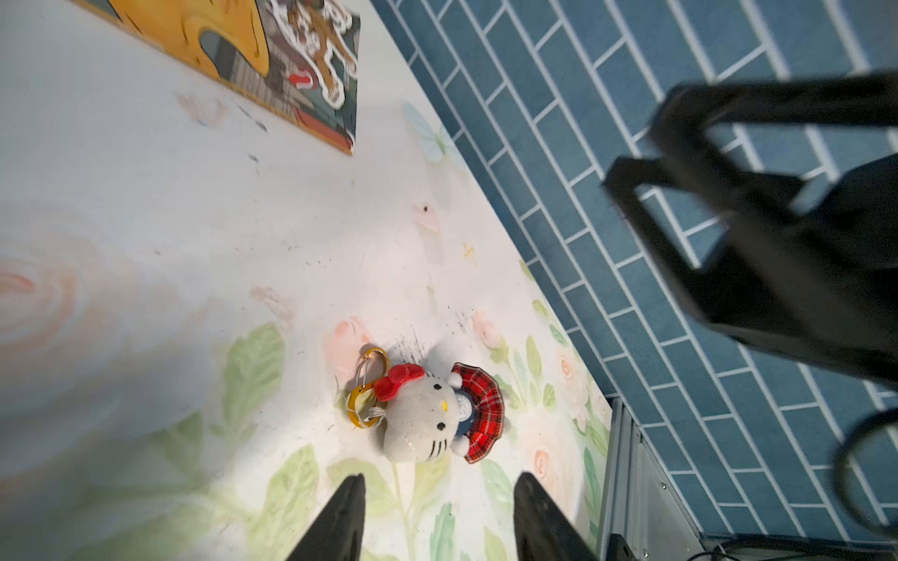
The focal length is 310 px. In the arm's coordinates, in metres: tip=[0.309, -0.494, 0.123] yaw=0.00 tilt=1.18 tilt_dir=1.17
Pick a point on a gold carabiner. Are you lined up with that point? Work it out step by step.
Gold carabiner: at (363, 423)
Where the gripper would land if lowered vertically: (296, 492)
Error right in the picture ≈ 0.031 m
Error up in the picture ≈ 0.035 m
Picture right, in the arm's axes = (cos(yaw), sin(yaw)) = (cos(0.00), sin(0.00)) = (1.000, 0.000)
Picture up, in the arm's axes = (-sin(yaw), cos(yaw)) = (0.000, 1.000)
Move = error right × picture right + error up × picture up = 0.031 × (1.000, 0.000) + 0.035 × (0.000, 1.000) = (0.031, 0.035) m
Target = tip + move = (0.309, -0.494) + (0.031, 0.035) = (0.340, -0.459) m
Length of the move = √(0.031² + 0.035²) = 0.047 m
Lined up (within 0.02 m)? 0.047 ≥ 0.02, so no
